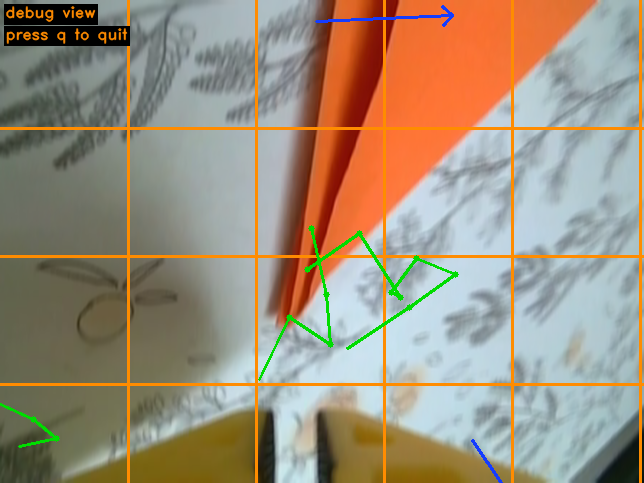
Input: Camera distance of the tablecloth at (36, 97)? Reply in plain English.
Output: Looking through the camera, the tablecloth at (36, 97) is about 65 mm away.
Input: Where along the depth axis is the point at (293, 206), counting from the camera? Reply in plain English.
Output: The photo places the point at (293, 206) at a depth of 99 mm.
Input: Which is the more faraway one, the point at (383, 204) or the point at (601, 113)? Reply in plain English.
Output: Of the point at (383, 204) and the point at (601, 113), the camera is farther from the point at (601, 113).
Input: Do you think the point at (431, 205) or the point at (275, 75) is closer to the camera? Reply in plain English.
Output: Of the point at (431, 205) and the point at (275, 75), nearest the camera position is the point at (275, 75).
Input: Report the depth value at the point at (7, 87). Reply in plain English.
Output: The distance from the camera to the point at (7, 87) is 63 mm.
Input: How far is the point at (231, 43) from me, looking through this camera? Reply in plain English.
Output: In this image, the depth of the point at (231, 43) is roughly 79 mm.
